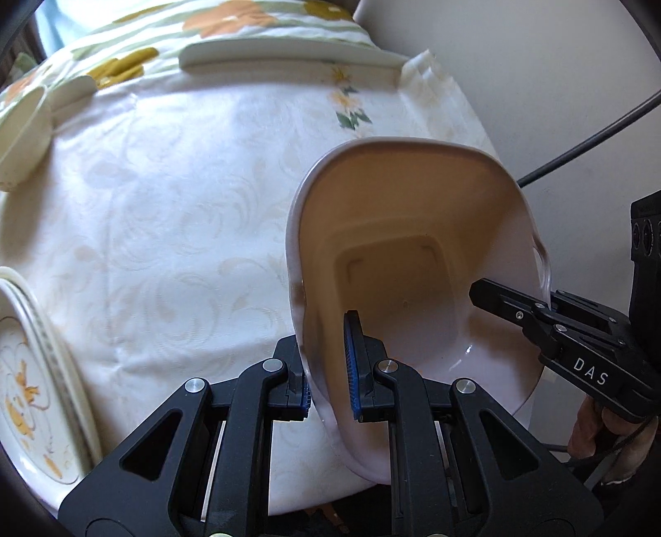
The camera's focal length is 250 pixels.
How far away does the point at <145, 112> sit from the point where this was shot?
0.154 meters
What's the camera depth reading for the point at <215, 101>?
0.178 meters
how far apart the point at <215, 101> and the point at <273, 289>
0.170 meters
